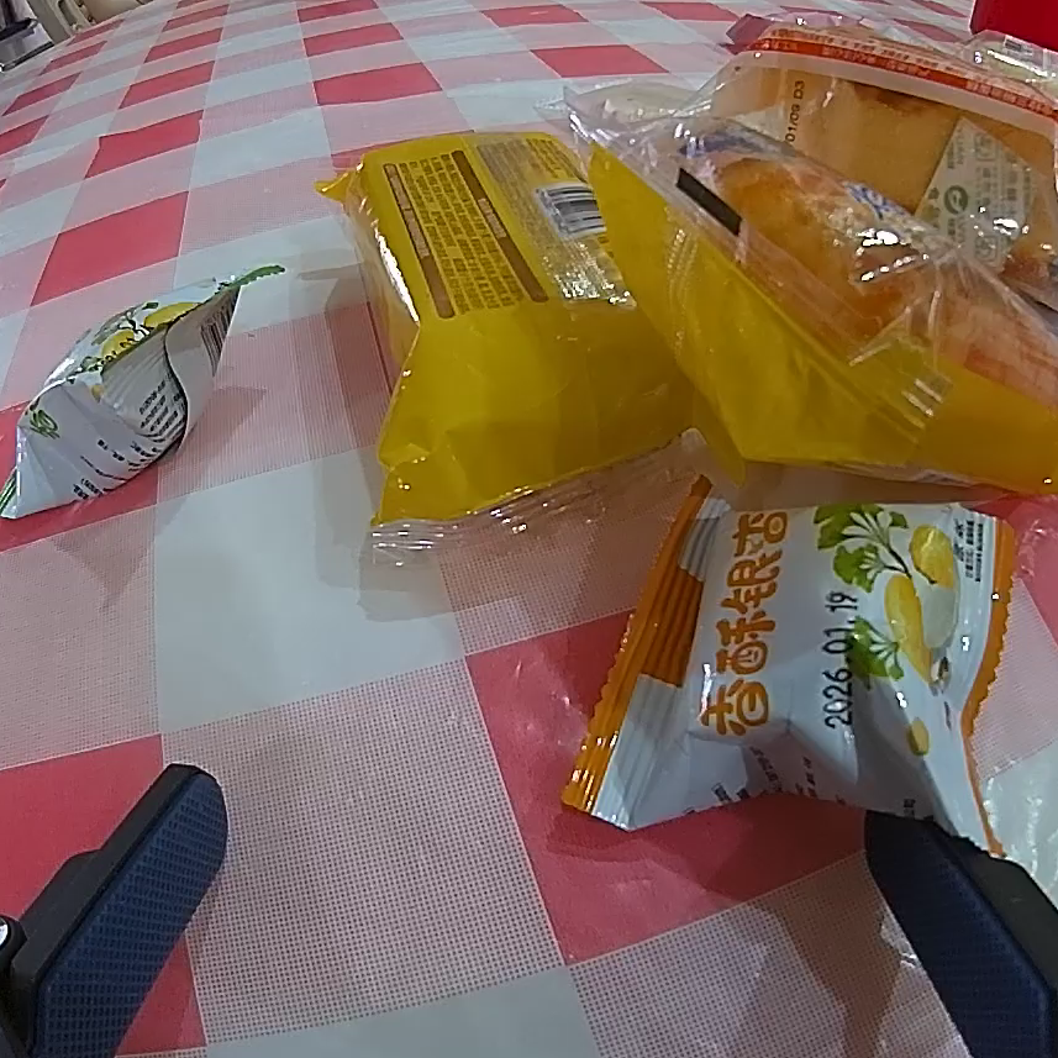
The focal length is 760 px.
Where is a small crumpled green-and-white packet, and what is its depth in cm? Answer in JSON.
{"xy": [127, 396], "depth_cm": 13.2}
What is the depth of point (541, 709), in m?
0.12
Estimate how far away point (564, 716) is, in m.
0.12
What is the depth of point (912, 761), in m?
0.08
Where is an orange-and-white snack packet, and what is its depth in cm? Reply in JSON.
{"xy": [806, 668], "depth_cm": 8.9}
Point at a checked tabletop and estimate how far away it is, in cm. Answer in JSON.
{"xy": [337, 816], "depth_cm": 11.3}
